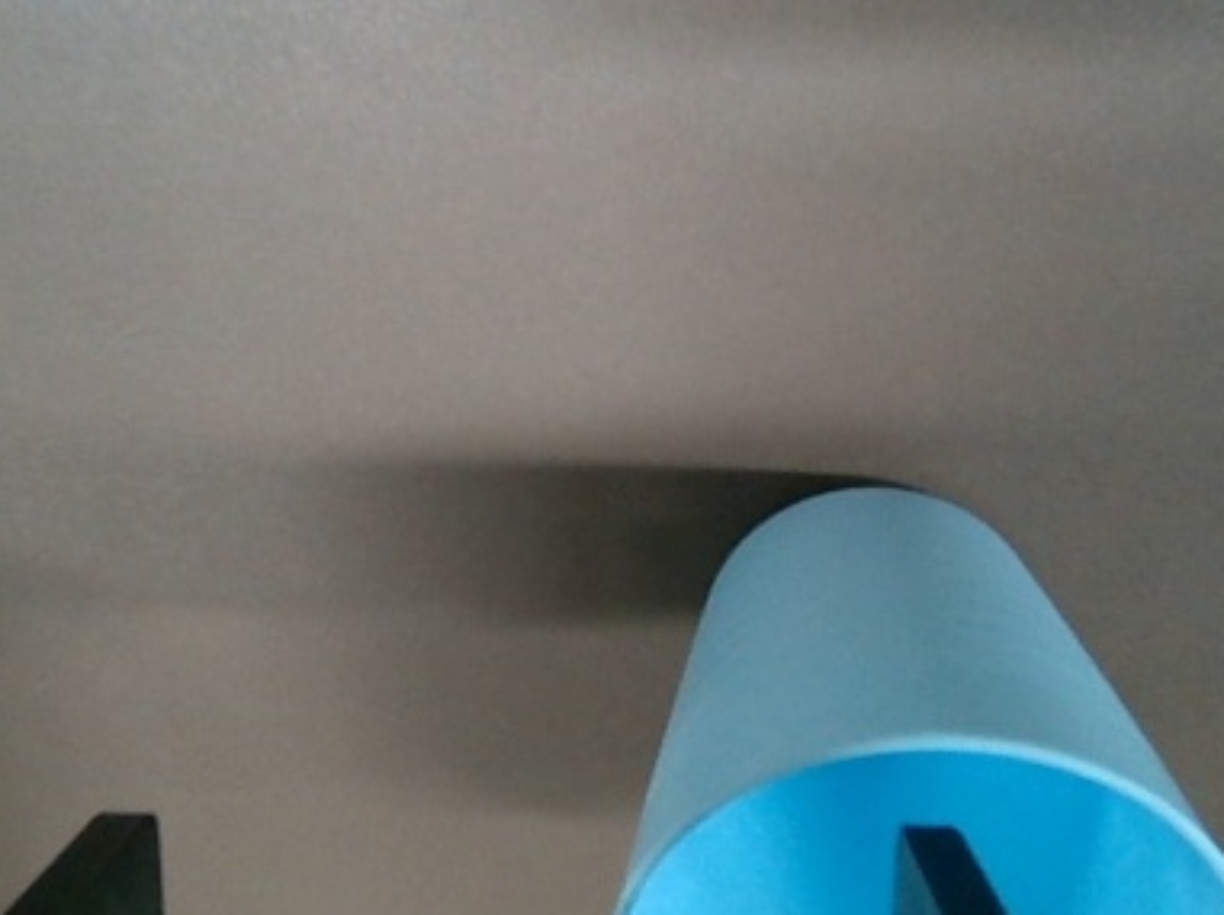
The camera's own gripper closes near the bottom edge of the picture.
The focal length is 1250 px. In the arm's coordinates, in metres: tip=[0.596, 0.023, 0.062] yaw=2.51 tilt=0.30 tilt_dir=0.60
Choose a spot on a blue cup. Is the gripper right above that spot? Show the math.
Blue cup: pixel (888, 679)
Going straight down, the gripper lands at: (589, 621)
Gap right in the image ≈ 0.044 m
Gap up in the image ≈ 0.036 m (as if seen from straight overhead; perspective puts the point's pixel below the landing spot)
Image right, in the arm's axes = (cos(yaw), sin(yaw)) = (cos(2.51), sin(2.51)) = (-0.807, 0.590)
Image up, in the arm's axes = (-sin(yaw), cos(yaw)) = (-0.590, -0.807)
Move = gap right × image right + gap up × image up = 0.044 × (-0.807, 0.590) + 0.036 × (-0.590, -0.807) = (-0.057, -0.003) m
New position = tip + move = (0.596, 0.023) + (-0.057, -0.003) = (0.539, 0.020) m
Distance to move = √((-0.057)² + (-0.003)²) = 0.057 m
Lined up (within 0.02 m)? 0.057 ≥ 0.02, so no
